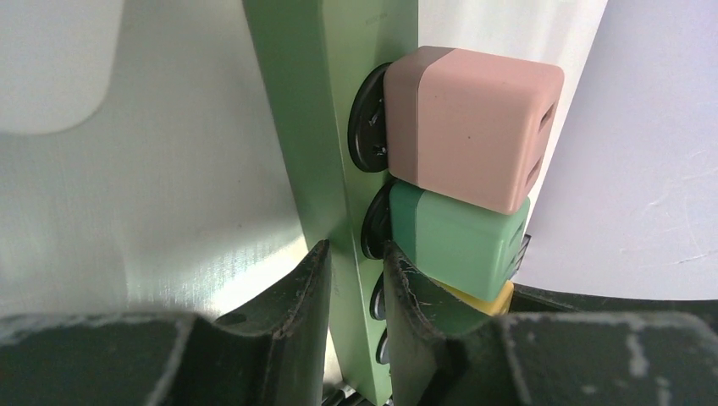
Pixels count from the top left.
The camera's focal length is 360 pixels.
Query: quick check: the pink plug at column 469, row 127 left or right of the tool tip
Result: Right.
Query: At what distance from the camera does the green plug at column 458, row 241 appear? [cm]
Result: Around 12.5cm.
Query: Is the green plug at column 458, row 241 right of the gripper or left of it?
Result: Right.
